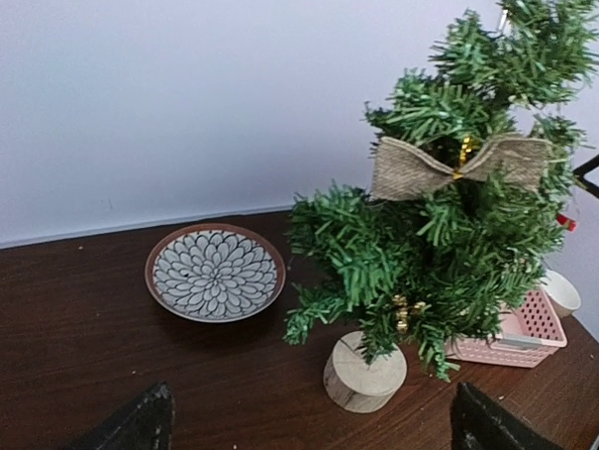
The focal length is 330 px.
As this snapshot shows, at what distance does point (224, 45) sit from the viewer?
1.587 ft

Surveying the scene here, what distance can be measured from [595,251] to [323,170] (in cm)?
67.5

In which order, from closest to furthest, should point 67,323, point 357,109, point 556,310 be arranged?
point 67,323 < point 556,310 < point 357,109

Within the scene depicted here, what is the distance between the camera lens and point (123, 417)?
0.067m

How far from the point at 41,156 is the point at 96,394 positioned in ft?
1.284

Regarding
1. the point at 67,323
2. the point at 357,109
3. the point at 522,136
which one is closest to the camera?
the point at 522,136

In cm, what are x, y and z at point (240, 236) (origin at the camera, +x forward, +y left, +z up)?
(55.1, 9.9, -1.9)

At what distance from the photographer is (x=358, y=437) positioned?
329 mm

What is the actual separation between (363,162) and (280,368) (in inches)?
20.58

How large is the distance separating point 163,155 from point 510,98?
1.754 ft

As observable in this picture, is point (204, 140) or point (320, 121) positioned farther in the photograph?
point (320, 121)

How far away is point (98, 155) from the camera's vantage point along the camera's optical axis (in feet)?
1.609

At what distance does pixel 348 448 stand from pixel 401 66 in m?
0.702

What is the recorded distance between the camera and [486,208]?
6.34 inches

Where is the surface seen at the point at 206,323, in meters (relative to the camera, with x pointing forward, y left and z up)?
(0.431, 0.128, -0.134)

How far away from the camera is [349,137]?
0.705m

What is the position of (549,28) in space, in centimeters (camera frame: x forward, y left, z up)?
(13.6, -14.8, 11.9)

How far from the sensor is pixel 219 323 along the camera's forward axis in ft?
1.432

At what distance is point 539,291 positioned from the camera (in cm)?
48.8

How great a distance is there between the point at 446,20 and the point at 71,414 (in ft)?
3.162

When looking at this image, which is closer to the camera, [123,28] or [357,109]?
[123,28]

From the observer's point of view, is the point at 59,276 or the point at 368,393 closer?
the point at 368,393

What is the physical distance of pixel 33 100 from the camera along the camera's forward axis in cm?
38.4
